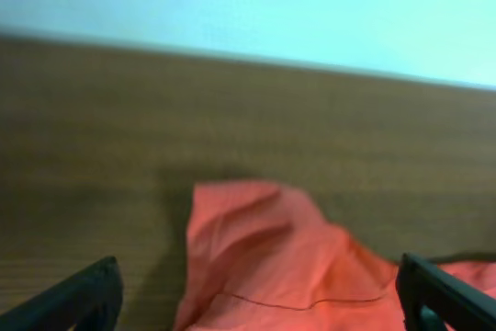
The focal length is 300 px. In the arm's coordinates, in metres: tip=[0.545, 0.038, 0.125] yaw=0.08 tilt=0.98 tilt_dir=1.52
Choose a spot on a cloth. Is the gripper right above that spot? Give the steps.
Cloth: pixel (284, 275)
Where the gripper would land: (225, 301)
Error right in the picture ≈ 0.040 m
Error up in the picture ≈ 0.018 m
Picture right, in the arm's axes = (cos(yaw), sin(yaw)) = (cos(0.08), sin(0.08)) = (0.997, 0.080)
Picture up, in the arm's axes = (-sin(yaw), cos(yaw)) = (-0.080, 0.997)
Move = error right · picture right + error up · picture up = 0.040 · (0.997, 0.080) + 0.018 · (-0.080, 0.997) = (0.038, 0.021) m
Target = tip + move = (0.545, 0.038) + (0.038, 0.021) = (0.583, 0.059) m
Length of the move = √(0.038² + 0.021²) = 0.043 m
Lined up (within 0.02 m)? 0.043 ≥ 0.02, so no
